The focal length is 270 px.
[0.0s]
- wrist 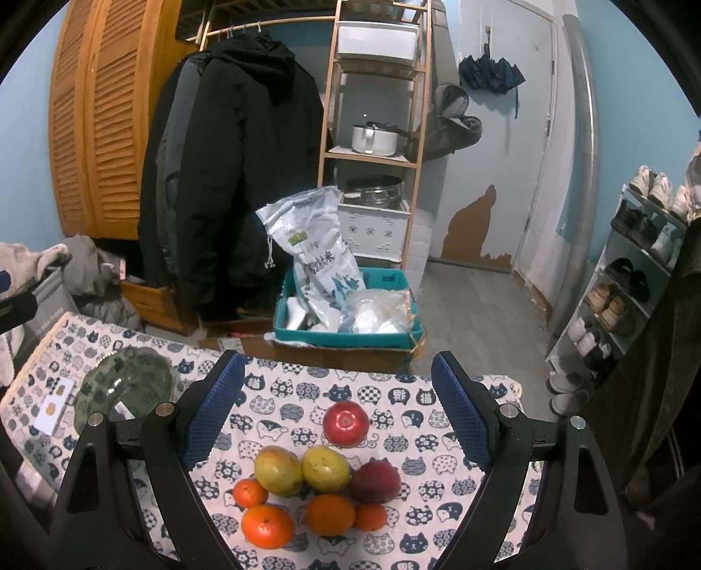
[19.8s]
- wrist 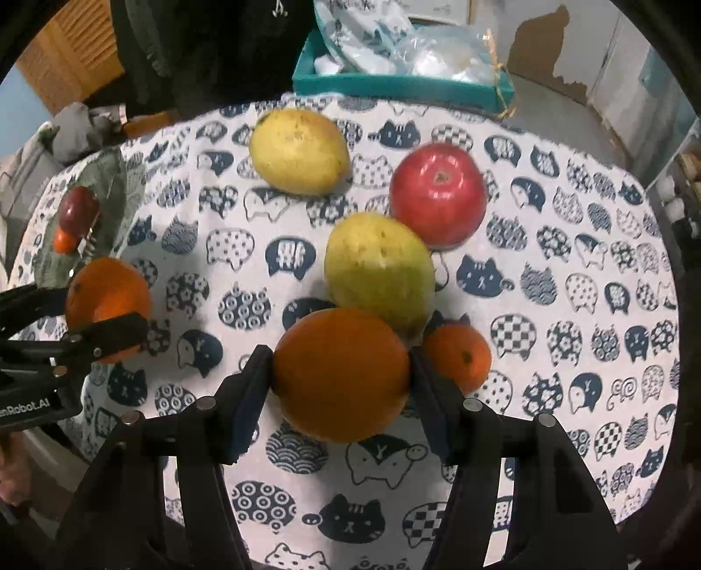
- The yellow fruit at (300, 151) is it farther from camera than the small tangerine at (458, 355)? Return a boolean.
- true
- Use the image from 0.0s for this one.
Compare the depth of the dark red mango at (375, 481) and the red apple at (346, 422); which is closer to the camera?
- The nearer one is the dark red mango.
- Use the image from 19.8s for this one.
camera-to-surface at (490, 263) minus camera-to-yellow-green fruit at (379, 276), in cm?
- It's 5.4 cm farther away.
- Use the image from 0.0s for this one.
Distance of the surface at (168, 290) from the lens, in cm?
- Approximately 85.4 cm.
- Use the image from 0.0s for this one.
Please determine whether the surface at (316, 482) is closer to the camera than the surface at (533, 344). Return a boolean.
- true
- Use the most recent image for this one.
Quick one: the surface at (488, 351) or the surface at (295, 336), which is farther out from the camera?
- The surface at (488, 351) is deeper.
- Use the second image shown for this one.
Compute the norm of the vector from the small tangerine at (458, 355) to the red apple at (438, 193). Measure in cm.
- ~9.6 cm
